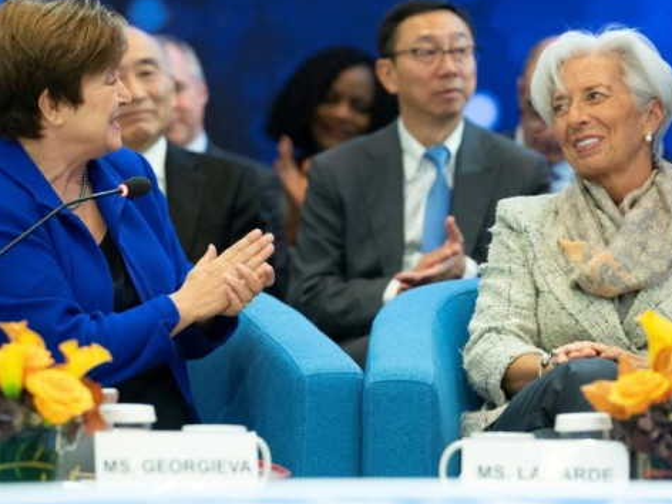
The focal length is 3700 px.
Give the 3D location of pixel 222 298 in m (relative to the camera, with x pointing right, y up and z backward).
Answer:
(-0.22, -0.09, -7.10)

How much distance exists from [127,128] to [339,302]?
1.36m

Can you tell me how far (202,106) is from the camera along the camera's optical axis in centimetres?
1342

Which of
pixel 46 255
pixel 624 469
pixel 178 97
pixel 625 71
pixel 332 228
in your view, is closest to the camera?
pixel 624 469

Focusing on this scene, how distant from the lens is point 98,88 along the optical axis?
281 inches

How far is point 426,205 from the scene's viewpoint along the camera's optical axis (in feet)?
35.0

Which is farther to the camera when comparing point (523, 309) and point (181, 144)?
point (181, 144)

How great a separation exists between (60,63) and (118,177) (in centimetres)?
62

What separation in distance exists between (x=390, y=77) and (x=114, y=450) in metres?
6.69

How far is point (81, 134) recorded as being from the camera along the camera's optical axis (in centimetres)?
709

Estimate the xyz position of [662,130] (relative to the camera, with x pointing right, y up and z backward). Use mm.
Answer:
(724, 270, -8206)

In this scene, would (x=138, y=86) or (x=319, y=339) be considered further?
(x=138, y=86)

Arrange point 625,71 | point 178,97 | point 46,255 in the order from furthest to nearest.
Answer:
point 178,97 > point 625,71 > point 46,255

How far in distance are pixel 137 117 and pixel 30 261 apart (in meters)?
4.37

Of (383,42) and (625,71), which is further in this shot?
(383,42)

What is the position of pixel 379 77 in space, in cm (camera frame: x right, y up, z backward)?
(14, 56, -1184)

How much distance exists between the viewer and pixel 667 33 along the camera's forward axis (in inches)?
536

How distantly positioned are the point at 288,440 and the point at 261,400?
0.99 feet

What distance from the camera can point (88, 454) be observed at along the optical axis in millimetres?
5491

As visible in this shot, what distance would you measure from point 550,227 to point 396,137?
9.37ft

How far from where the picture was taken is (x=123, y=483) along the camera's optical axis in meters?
5.01

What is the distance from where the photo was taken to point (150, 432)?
202 inches

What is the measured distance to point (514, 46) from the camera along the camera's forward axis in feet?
45.1
